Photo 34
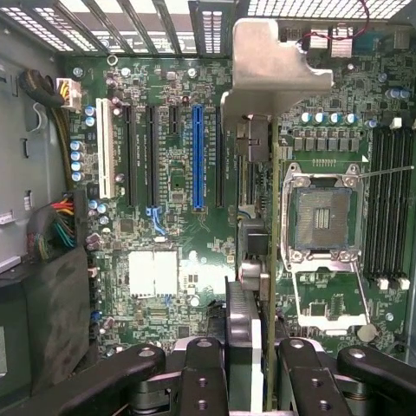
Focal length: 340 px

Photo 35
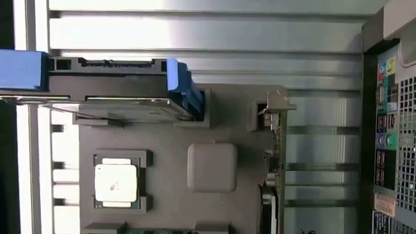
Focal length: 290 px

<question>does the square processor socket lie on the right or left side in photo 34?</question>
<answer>Right.</answer>
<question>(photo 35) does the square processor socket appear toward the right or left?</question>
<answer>Left.</answer>
